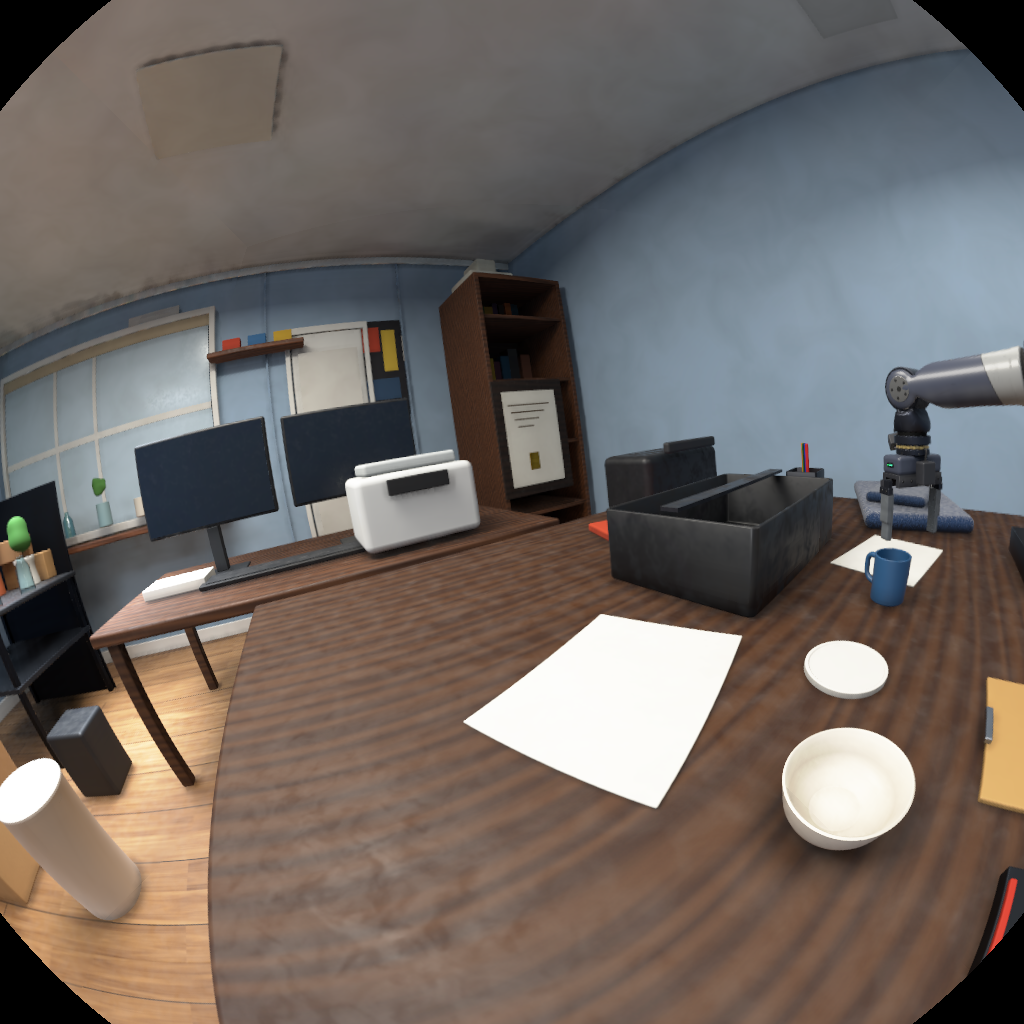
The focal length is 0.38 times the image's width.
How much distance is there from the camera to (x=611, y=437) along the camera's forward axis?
2.77 metres

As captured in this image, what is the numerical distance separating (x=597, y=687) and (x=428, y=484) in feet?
3.61

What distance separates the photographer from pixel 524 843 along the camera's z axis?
0.842ft

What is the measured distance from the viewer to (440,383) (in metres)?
3.16

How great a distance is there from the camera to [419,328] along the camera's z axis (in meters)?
3.01

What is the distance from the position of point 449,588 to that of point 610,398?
2.19m

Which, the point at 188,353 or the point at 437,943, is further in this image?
the point at 188,353

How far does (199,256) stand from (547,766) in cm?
339.0

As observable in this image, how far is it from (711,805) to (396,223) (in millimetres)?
3280

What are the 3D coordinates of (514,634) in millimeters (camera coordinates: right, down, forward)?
(4, 215, 666)

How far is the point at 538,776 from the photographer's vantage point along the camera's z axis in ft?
1.11

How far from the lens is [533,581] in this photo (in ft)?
2.99

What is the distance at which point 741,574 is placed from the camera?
1.833ft

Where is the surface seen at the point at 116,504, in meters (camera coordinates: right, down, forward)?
(-2.938, -0.056, 1.849)

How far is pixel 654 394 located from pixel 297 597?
7.455 feet

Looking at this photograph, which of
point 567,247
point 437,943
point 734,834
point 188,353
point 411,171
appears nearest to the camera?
point 437,943

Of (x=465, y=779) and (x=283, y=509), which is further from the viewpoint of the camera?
(x=283, y=509)

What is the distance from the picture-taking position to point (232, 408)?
2.33m

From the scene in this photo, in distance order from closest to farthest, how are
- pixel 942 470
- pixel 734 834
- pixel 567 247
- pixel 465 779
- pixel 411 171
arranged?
pixel 734 834 < pixel 465 779 < pixel 942 470 < pixel 411 171 < pixel 567 247

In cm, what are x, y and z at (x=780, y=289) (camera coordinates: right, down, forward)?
(134.4, -111.3, 141.5)

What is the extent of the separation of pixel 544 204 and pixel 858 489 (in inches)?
107.29

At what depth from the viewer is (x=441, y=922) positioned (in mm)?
177

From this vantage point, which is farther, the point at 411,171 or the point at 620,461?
the point at 411,171
